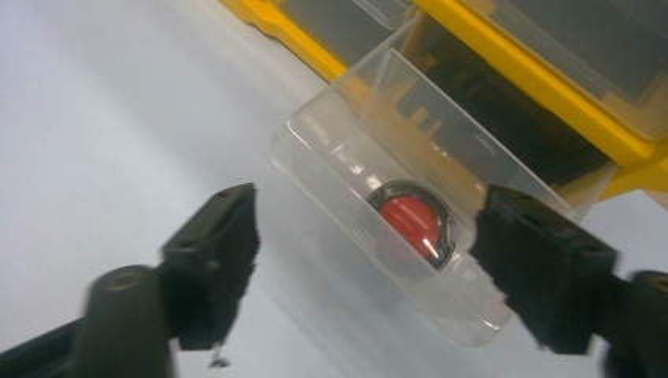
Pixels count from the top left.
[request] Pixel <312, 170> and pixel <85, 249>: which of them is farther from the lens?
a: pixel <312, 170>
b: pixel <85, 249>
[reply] b
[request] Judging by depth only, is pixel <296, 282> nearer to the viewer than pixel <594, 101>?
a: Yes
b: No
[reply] b
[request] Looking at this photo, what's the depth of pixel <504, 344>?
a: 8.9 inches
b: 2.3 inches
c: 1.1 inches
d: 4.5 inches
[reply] a
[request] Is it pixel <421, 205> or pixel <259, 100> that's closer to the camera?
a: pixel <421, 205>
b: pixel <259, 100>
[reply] a
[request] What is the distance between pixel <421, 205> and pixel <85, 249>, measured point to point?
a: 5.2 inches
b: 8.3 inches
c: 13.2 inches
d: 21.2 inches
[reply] b
